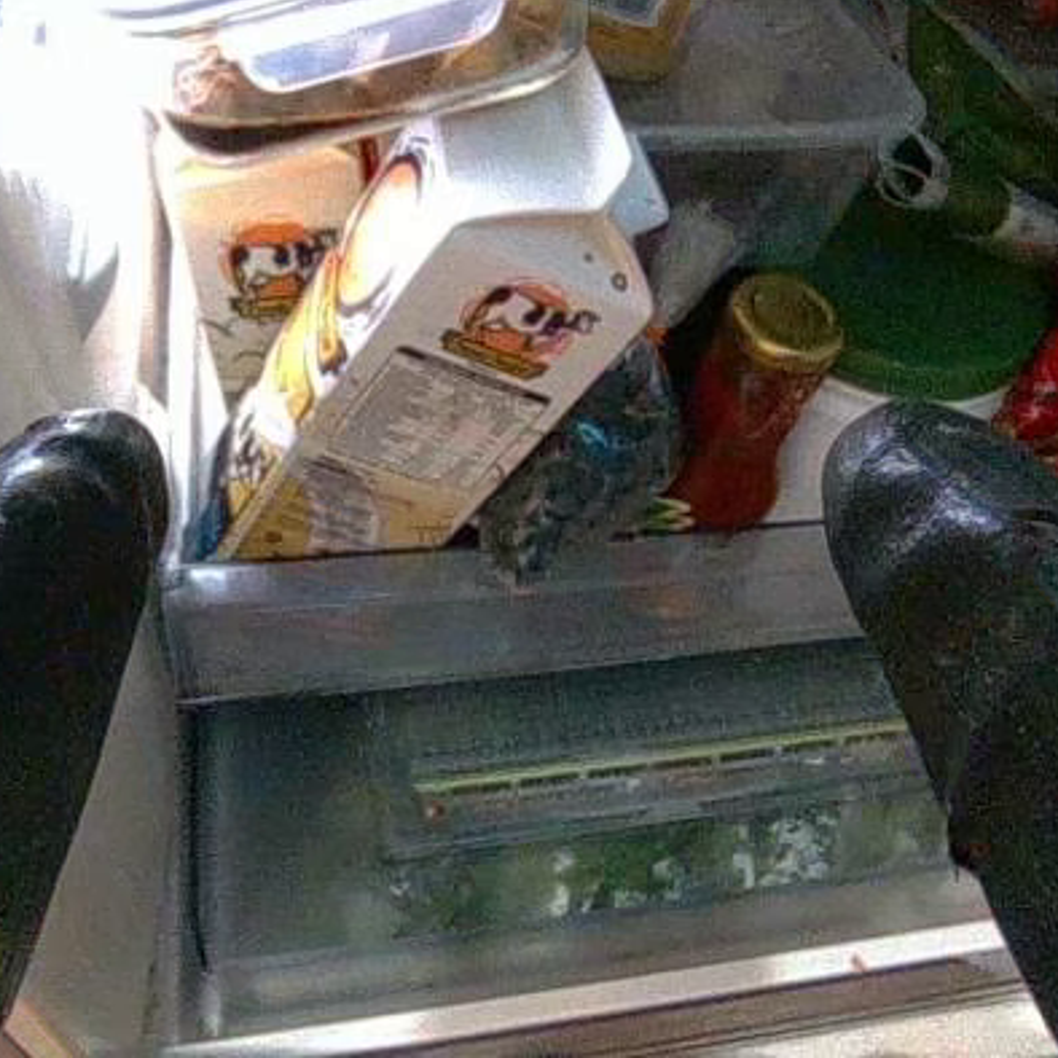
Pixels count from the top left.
I'd like to know the width of the red-capped jar located at (774,347).
3.5 cm
Could you check which is nearer to the camera, the milk carton located at (476,294) or the red-capped jar located at (774,347)?
The milk carton
Could a parallel gripper set to 14 cm close around the milk carton located at (476,294)?
Yes
